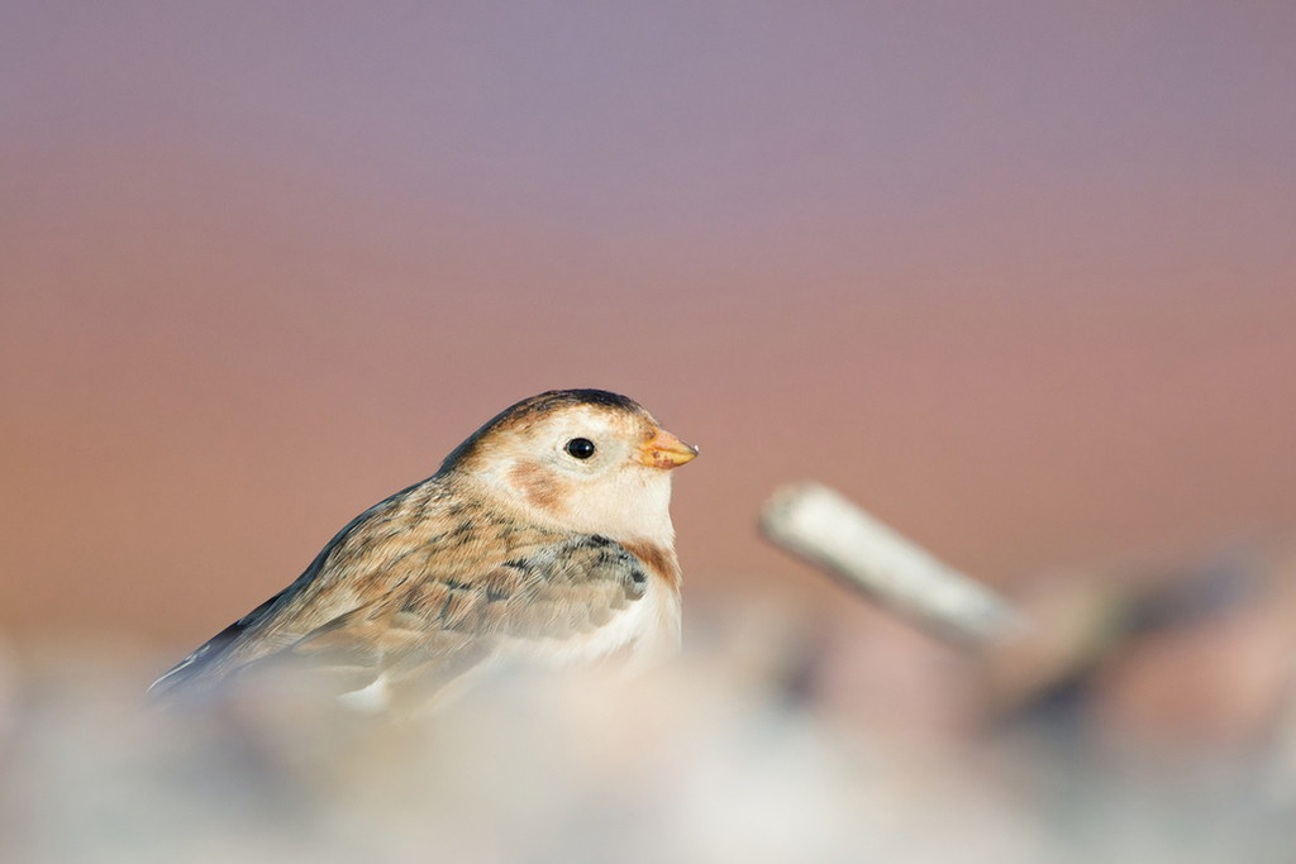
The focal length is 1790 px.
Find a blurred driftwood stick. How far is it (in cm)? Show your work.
Location: (885, 566)
Opposite edges: (768, 501), (1013, 634)
Span in pixels = √((1013 − 768)² + (634 − 501)²) = 279 px
Physical span ≈ 5.0 cm
Depth = focal length × physical span / span in pixels = 1790 × 5.0 / 279 = 32.1 cm
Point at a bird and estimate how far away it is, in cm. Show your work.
Location: (484, 563)
Opposite edges: (153, 696), (694, 454)
Span in pixels = √((694 − 153)² + (696 − 454)²) = 593 px
Physical span ≈ 14.8 cm
Depth = focal length × physical span / span in pixels = 1790 × 14.8 / 593 = 44.7 cm
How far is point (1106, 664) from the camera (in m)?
0.280
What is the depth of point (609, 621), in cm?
43.0
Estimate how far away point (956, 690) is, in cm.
30.2
